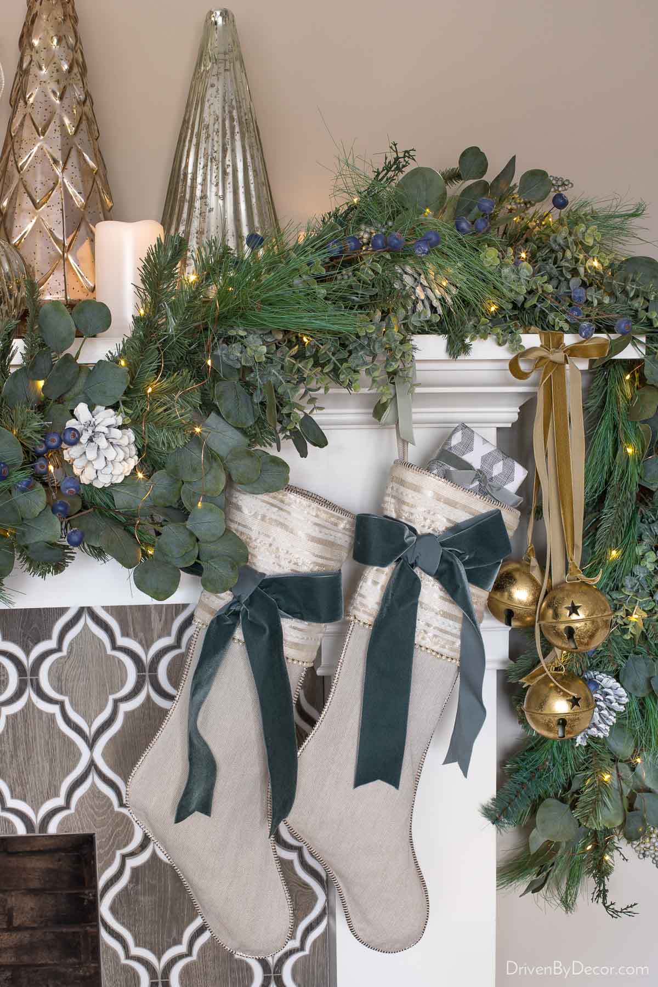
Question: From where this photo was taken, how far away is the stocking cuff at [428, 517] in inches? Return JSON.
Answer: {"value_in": 43.4}

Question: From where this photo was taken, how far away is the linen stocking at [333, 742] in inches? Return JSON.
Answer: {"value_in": 44.2}

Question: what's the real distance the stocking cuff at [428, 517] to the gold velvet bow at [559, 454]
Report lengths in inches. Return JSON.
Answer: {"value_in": 6.5}

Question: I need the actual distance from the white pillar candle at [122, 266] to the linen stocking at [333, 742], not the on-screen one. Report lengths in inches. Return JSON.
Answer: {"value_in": 22.0}

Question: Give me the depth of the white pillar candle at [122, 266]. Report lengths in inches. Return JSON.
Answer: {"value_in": 43.0}

